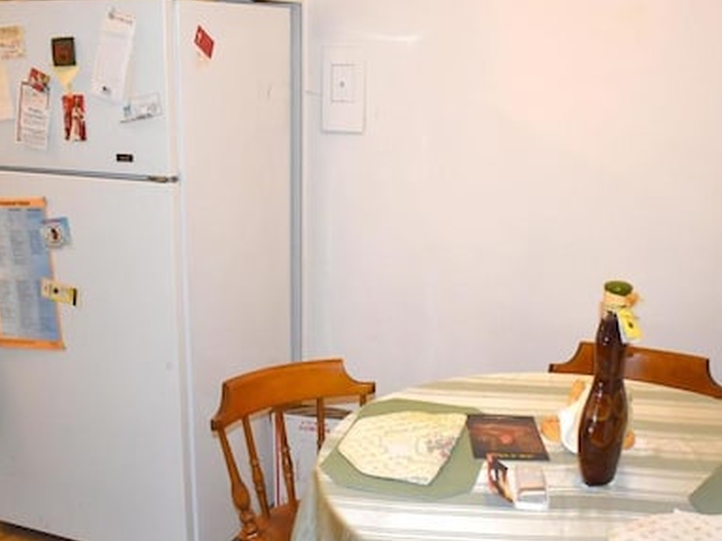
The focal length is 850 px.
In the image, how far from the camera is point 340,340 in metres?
2.99

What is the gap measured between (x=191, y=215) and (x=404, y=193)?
76cm

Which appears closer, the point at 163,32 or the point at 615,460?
the point at 615,460

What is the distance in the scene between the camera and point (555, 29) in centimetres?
253

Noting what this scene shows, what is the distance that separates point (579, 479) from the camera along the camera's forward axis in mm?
1565

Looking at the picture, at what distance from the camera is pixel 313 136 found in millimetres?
2873

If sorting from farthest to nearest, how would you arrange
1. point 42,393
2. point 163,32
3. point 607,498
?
point 42,393
point 163,32
point 607,498

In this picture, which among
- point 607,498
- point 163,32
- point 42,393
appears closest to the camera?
point 607,498

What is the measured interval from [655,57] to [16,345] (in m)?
2.08

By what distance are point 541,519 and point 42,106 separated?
70.2 inches

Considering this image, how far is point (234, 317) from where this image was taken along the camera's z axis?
8.56 ft

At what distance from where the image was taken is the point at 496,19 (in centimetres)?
258

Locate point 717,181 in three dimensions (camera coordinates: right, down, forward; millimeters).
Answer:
(1029, -255, 2444)

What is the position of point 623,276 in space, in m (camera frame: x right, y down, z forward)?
(0.81, 0.02, 2.60)

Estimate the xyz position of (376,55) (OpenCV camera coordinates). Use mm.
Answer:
(49, -684, 2745)

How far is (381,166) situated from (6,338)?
1296 mm

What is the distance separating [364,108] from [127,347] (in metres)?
1.07

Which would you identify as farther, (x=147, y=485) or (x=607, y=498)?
(x=147, y=485)

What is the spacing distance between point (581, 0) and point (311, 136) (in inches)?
37.5

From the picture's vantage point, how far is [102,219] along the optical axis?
94.5 inches

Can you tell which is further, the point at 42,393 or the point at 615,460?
the point at 42,393

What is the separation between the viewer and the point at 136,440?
252 centimetres

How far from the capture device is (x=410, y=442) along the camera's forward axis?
1.69 metres
